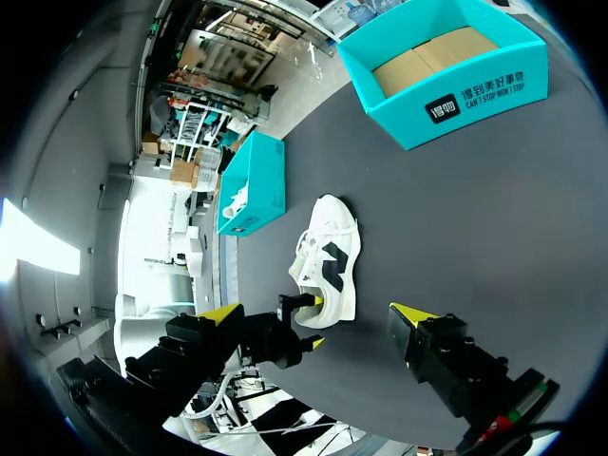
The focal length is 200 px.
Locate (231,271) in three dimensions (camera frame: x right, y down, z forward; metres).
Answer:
(-0.490, 0.213, 1.052)

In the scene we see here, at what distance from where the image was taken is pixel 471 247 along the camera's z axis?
0.246 meters

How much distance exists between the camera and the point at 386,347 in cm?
33.6

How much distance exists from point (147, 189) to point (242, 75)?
3623mm

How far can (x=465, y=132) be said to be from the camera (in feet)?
0.819

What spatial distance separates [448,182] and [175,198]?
4.667 metres

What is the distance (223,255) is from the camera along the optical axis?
1224 millimetres

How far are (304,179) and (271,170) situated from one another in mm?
136

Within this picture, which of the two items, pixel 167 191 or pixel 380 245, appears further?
pixel 167 191

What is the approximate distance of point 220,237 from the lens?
1.311 m

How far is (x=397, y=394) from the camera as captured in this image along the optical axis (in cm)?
28.9

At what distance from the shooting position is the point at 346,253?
1.336ft

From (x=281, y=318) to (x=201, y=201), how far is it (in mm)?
3427

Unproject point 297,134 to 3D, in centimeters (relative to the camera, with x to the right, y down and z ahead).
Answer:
(-6.9, -35.6, 64.9)

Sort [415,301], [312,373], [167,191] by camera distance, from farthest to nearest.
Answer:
[167,191]
[312,373]
[415,301]

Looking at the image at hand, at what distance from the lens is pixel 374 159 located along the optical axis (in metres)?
0.403

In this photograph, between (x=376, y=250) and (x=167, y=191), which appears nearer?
(x=376, y=250)

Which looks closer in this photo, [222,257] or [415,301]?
[415,301]

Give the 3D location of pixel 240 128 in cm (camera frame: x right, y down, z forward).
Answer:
(-135.6, -186.8, 300.6)

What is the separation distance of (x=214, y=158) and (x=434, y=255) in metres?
3.157

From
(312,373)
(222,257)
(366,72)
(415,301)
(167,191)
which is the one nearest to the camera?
(415,301)

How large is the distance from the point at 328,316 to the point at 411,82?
0.552 meters

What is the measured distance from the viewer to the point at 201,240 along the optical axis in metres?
1.916
